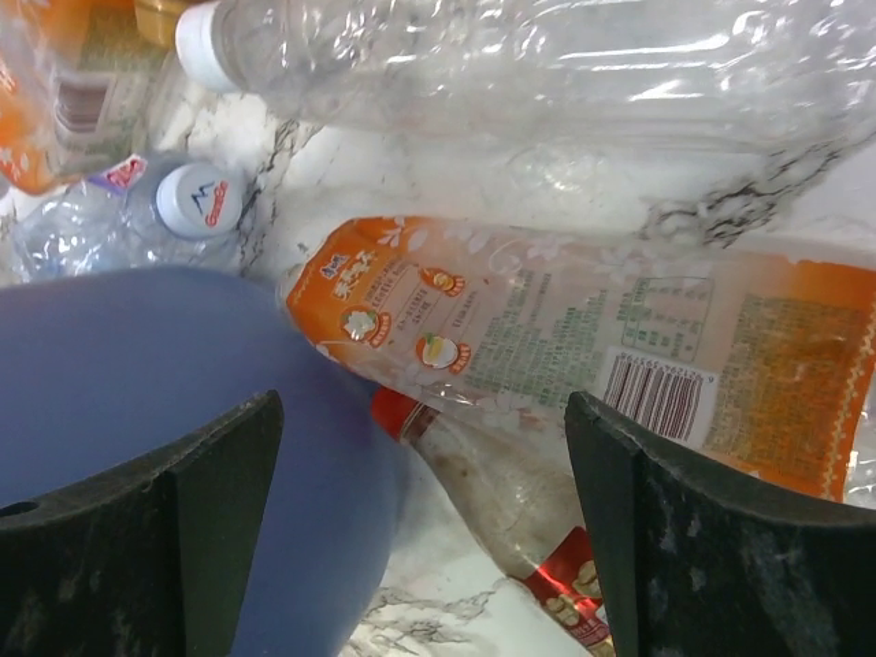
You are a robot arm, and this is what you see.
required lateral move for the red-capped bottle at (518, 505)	right
